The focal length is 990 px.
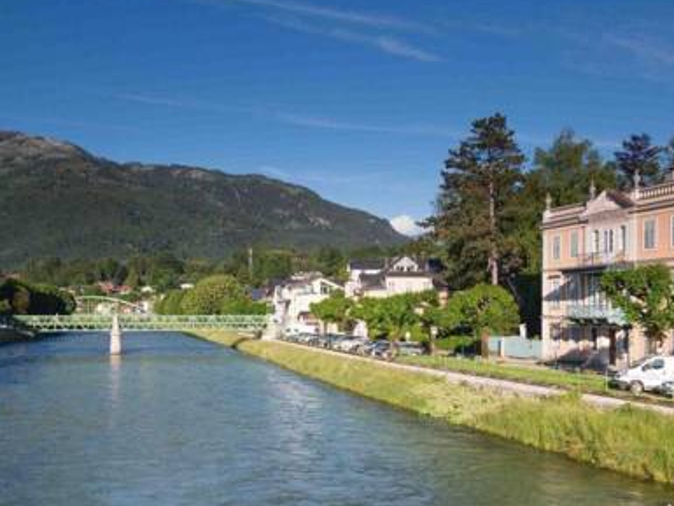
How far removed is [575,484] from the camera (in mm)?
31061

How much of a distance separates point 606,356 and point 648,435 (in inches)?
1054

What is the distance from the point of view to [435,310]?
74987mm

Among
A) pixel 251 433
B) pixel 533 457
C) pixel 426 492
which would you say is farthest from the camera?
pixel 251 433

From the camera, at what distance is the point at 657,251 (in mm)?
55930

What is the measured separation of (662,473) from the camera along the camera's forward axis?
100 ft

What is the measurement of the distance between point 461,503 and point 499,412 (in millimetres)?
14300

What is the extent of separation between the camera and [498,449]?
1511 inches

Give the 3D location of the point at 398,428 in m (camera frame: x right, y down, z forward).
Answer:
(2.84, 8.13, 45.96)

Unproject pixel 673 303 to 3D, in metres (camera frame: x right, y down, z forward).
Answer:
(16.26, 2.46, 47.91)

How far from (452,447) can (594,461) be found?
6.72 metres

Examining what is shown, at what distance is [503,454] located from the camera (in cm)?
3707

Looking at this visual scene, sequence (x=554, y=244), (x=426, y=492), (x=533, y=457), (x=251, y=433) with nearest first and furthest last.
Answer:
1. (x=426, y=492)
2. (x=533, y=457)
3. (x=251, y=433)
4. (x=554, y=244)

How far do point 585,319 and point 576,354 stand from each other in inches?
170

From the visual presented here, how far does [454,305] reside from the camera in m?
71.7

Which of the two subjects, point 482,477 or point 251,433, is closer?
point 482,477

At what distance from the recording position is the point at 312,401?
196 feet

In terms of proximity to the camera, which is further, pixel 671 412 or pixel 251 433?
pixel 251 433

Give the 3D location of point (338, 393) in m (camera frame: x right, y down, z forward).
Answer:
(0.12, 9.35, 65.98)

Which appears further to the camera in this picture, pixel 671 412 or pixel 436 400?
pixel 436 400

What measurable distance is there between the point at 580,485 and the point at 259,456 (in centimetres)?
1271

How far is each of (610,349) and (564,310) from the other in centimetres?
1257

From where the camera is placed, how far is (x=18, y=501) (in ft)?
96.6
